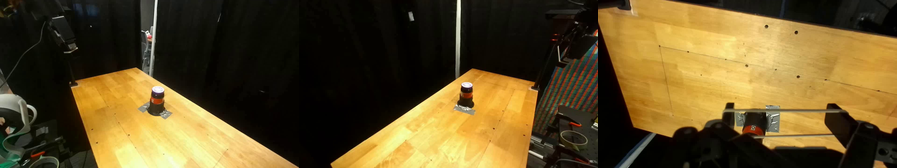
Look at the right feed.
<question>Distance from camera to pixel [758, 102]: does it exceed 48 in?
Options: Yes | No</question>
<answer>No</answer>
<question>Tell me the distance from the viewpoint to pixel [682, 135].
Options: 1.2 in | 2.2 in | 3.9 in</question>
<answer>3.9 in</answer>
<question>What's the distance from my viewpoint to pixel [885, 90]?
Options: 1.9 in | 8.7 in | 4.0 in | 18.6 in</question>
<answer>18.6 in</answer>
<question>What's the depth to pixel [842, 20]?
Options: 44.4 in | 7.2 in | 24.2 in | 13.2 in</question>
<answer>44.4 in</answer>
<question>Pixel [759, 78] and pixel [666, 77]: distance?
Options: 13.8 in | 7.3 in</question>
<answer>13.8 in</answer>
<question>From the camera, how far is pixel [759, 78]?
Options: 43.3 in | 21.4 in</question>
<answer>21.4 in</answer>
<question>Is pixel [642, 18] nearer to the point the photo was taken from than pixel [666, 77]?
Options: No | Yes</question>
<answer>Yes</answer>
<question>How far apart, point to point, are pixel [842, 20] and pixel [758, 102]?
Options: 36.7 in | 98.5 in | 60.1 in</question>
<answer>36.7 in</answer>
